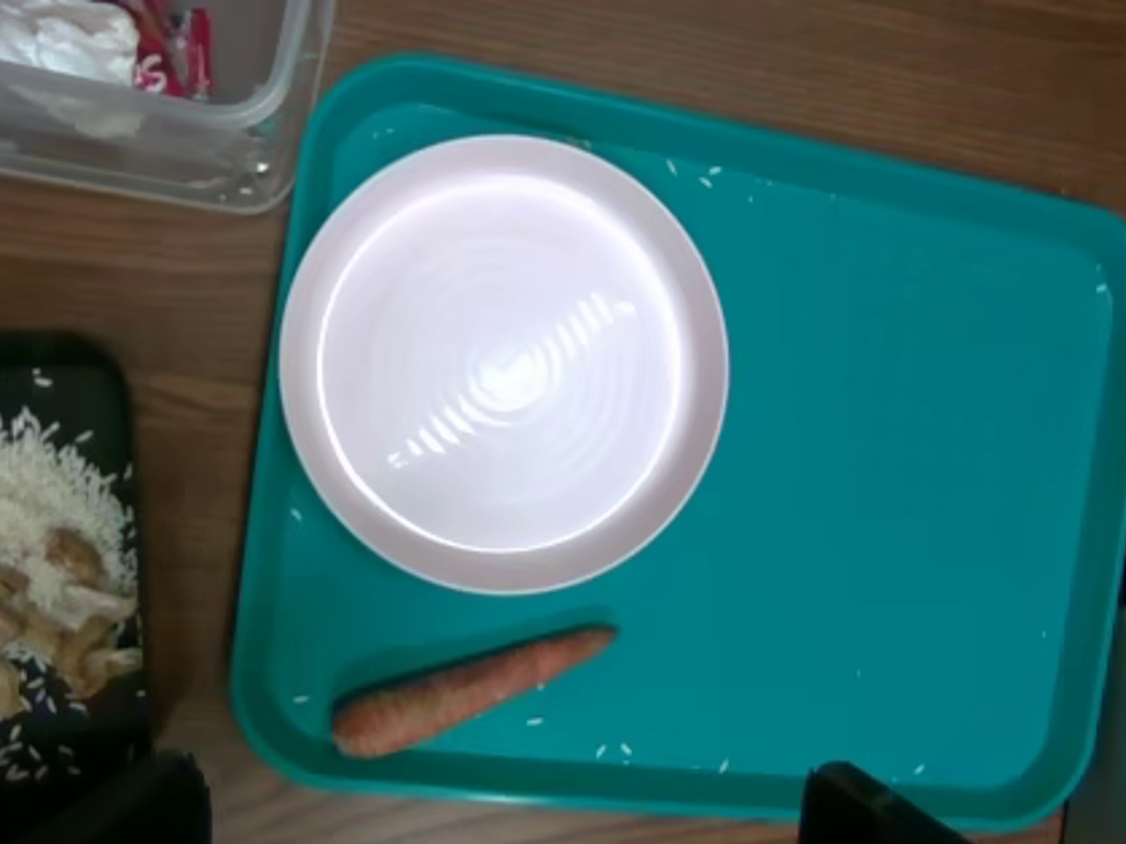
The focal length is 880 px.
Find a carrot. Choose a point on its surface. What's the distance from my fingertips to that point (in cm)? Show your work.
Where the fingertips would meet: at (499, 795), depth ≈ 9.5 cm
Carrot: at (401, 713), depth ≈ 35.8 cm
Forward = object depth − fingertip depth = 35.8 − 9.5 = 26.3 cm
Right of the fingertips ≈ -4.3 cm
Down from the fingertips ≈ 5.9 cm
Total distance = √(forward² + right² + down²) = √(26.3² + (-4.3)² + 5.9²) = 27.3 cm
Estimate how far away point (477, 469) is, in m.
0.374
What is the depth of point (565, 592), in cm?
38.9
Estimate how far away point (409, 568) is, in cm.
35.9
